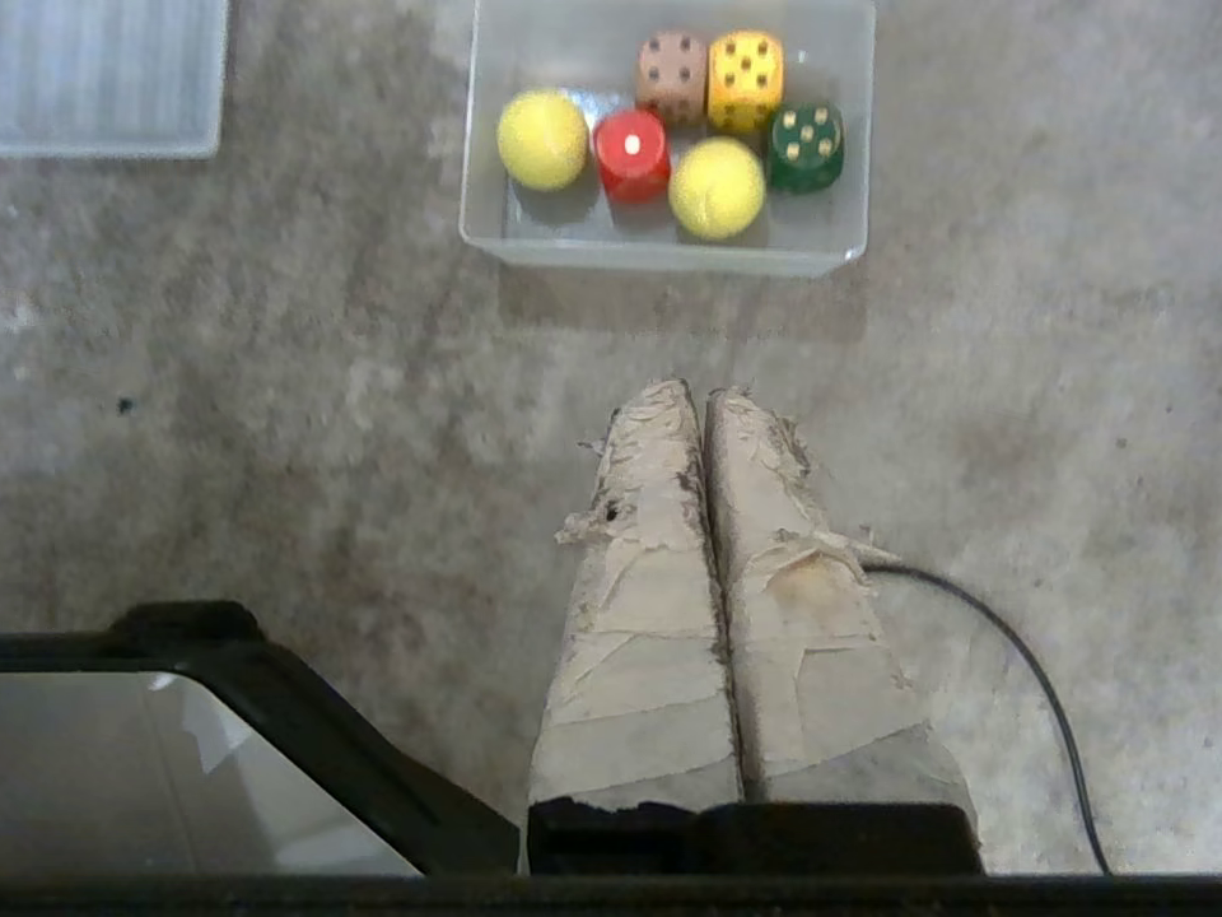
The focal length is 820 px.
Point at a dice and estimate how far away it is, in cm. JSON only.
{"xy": [744, 79], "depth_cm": 55.8}
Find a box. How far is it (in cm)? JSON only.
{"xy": [667, 256], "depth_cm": 55.6}
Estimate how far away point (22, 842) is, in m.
0.359
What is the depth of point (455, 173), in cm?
62.1
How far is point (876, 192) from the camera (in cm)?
60.1
